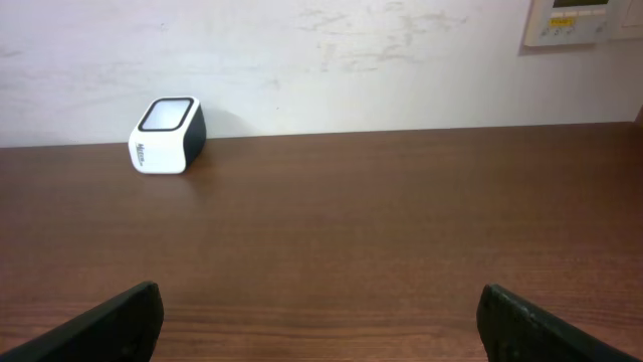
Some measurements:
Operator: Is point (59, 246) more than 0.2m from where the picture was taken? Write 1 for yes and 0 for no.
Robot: 1
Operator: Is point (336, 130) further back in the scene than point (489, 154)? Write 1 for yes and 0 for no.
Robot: 1
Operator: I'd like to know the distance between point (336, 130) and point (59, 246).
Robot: The distance is about 0.449m.
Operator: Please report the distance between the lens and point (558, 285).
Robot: It's roughly 0.292m from the lens.
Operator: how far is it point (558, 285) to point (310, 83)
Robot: ~0.450m
